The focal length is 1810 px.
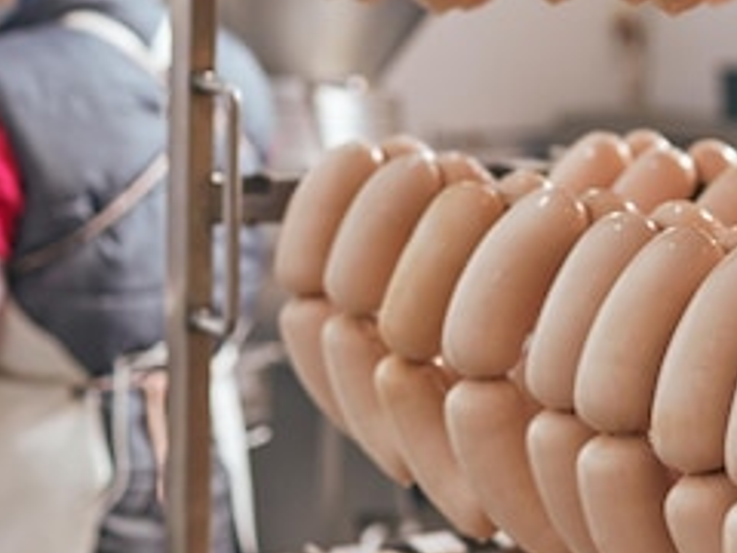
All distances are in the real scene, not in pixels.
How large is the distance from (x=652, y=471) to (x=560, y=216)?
5.8 inches

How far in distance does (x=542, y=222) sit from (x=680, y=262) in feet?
0.36

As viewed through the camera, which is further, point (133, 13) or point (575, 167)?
point (133, 13)

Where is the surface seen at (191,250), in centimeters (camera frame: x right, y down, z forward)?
(-11, -2, 113)

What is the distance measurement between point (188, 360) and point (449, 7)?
0.30 metres

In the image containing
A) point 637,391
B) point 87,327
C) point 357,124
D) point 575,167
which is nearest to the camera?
point 637,391

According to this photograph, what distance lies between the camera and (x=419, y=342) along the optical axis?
944 millimetres

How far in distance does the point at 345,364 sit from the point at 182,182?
188 millimetres

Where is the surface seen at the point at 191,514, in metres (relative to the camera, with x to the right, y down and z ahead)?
(-0.11, 0.15, 1.18)

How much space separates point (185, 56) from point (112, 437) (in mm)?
855

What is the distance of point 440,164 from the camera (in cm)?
100

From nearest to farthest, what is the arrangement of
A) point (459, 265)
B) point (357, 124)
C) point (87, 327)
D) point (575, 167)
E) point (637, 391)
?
1. point (637, 391)
2. point (459, 265)
3. point (575, 167)
4. point (87, 327)
5. point (357, 124)

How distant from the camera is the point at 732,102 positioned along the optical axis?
167 inches

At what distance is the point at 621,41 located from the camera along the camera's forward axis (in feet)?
15.2

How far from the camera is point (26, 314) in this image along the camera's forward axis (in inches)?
73.2

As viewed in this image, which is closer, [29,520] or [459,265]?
[459,265]

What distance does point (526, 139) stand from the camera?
169 inches

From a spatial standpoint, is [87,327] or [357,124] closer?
[87,327]

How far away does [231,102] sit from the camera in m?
1.06

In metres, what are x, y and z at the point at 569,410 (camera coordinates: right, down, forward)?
(0.09, 0.06, 0.84)

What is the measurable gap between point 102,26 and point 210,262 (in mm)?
785

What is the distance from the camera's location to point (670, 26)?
184 inches

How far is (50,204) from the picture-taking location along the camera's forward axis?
71.4 inches
